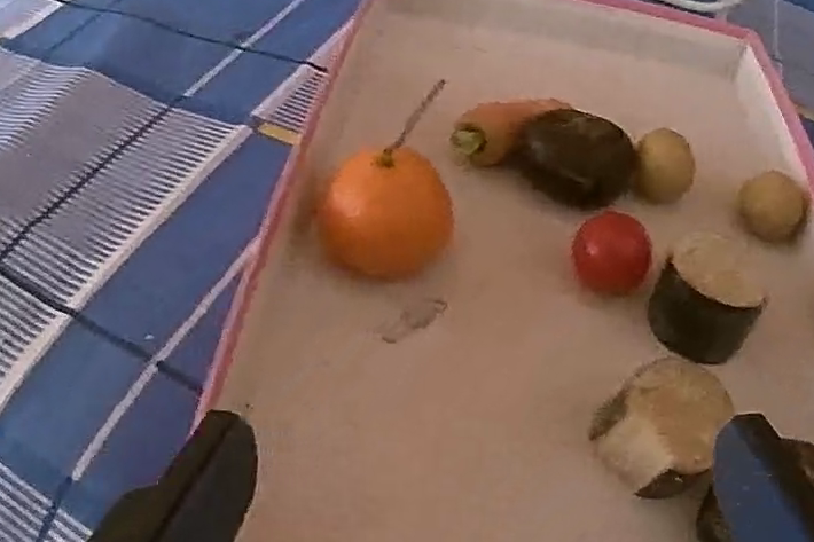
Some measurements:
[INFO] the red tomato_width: 2.4cm.
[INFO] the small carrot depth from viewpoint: 24.4cm.
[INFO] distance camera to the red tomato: 20.8cm.
